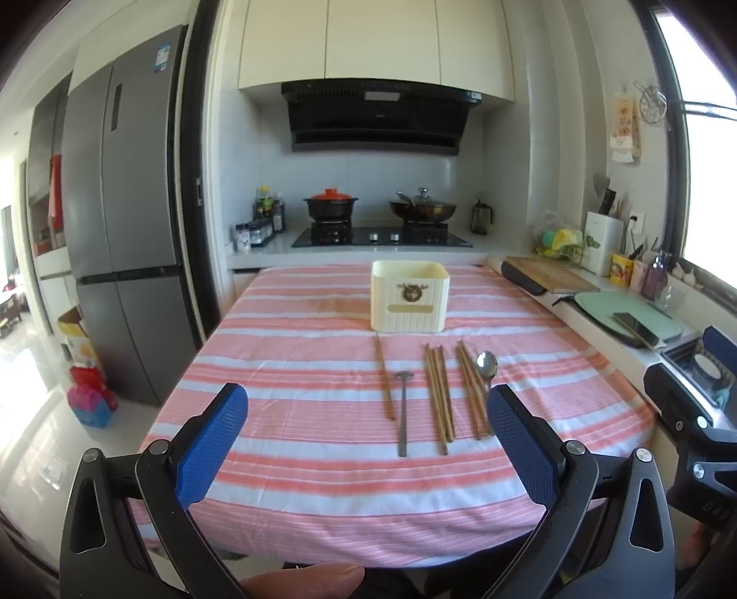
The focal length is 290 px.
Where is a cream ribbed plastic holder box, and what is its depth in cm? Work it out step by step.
Location: (408, 292)
Edge pixels: (371, 296), (447, 296)
Size in pixels = 447 - 371 = 76 px
Real size ≈ 15.6 cm
Depth = focal length * real size / size in pixels = 290 * 15.6 / 76 = 59.5 cm
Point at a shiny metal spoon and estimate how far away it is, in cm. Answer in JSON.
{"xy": [487, 365], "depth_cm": 46.9}
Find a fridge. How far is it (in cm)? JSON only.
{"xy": [134, 292], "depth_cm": 94.5}
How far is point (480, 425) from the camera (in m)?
0.358
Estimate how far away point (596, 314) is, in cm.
51.1
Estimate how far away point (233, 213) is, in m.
1.043
